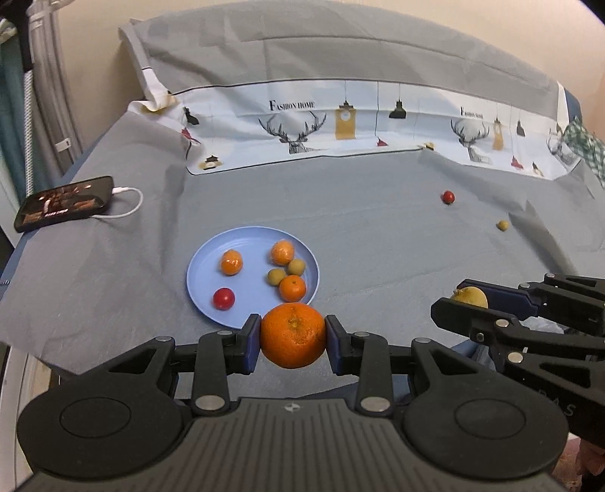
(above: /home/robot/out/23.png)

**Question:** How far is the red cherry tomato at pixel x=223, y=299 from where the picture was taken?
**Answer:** 38.2 cm.

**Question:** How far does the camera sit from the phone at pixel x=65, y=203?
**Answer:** 28.8 cm.

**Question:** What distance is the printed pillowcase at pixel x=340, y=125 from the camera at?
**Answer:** 75.9 cm.

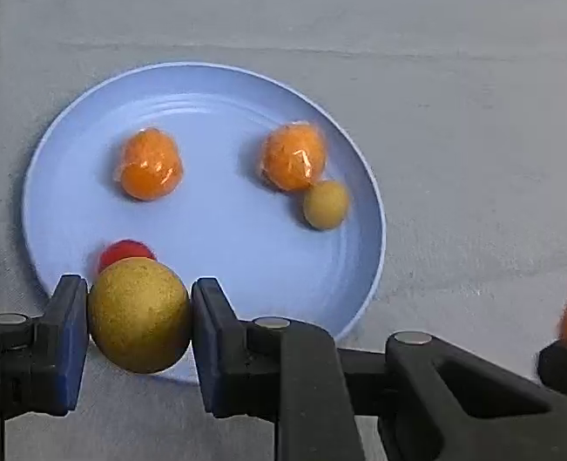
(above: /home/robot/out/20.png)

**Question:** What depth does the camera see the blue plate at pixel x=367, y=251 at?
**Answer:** 37.0 cm.

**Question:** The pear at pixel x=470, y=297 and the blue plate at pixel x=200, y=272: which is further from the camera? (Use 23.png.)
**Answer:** The blue plate.

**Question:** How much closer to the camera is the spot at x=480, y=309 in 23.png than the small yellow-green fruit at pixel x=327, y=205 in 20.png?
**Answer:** 25.0 cm.

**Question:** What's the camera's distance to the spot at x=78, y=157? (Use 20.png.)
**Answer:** 35.5 cm.

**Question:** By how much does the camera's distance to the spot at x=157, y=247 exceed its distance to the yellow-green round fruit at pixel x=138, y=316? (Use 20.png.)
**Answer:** 22.1 cm.

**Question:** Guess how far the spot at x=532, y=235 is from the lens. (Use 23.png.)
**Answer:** 52.1 cm.

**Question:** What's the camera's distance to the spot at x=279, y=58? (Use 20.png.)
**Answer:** 45.0 cm.

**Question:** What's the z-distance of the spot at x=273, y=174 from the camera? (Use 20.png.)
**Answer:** 37.5 cm.

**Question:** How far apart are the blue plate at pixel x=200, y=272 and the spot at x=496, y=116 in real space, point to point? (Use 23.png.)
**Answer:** 110.0 cm.

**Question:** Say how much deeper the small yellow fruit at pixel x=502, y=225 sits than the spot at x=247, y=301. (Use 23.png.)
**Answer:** 14.9 cm.

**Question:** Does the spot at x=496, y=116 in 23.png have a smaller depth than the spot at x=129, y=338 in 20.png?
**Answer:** No.

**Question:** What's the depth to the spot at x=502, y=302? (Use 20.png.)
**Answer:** 39.9 cm.

